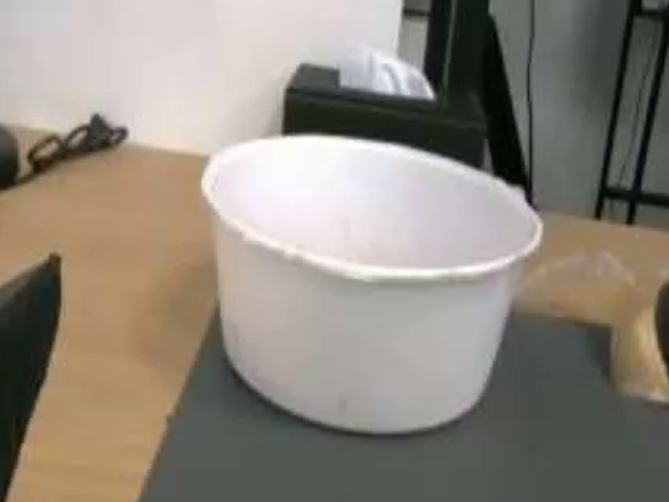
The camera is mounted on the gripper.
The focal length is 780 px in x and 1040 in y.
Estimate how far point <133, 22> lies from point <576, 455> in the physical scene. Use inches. 24.5 in
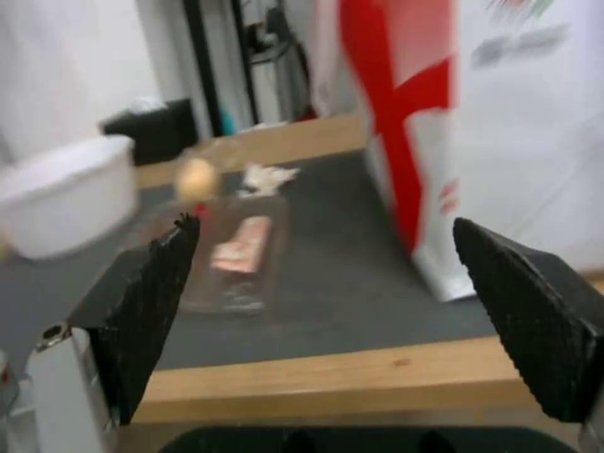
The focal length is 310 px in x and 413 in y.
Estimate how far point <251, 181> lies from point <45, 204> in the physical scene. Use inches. 12.3 in
